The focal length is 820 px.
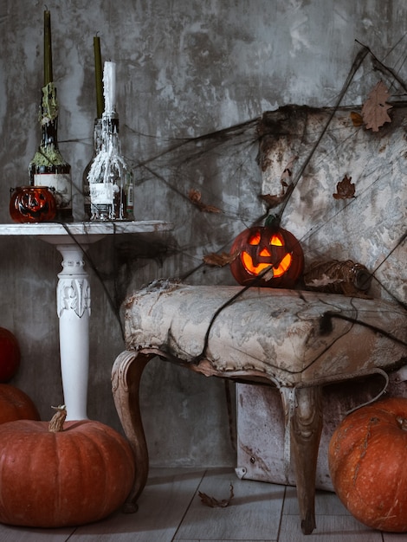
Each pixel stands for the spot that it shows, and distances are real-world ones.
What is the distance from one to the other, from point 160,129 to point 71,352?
873mm

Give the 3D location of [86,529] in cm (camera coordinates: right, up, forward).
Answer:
(-32, -71, 225)

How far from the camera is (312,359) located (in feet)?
6.75

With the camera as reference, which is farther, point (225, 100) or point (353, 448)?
point (225, 100)

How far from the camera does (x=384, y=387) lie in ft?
7.97

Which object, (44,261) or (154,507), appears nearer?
(154,507)

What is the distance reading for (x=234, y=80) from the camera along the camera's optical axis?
9.50 feet

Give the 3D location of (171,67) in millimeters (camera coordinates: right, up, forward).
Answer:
(-112, 726, 2934)

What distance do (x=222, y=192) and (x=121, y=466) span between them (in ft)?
3.52

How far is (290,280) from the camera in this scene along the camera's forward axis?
8.26 ft

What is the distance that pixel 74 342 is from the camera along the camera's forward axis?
8.60ft

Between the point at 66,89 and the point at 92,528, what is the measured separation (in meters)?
1.56

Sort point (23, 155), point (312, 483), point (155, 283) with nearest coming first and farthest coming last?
point (312, 483) < point (155, 283) < point (23, 155)

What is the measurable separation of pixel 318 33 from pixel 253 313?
116 cm

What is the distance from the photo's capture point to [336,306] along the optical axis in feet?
7.16

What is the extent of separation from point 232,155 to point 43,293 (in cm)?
85

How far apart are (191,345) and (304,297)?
1.11 feet

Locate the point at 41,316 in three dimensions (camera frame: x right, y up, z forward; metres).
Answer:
(-0.59, -0.17, 3.03)

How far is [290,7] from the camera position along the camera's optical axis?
284cm

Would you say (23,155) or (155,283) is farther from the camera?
(23,155)

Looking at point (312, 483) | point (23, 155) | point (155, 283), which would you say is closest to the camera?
point (312, 483)

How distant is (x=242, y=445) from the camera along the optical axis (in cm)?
275

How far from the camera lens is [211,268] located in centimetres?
292
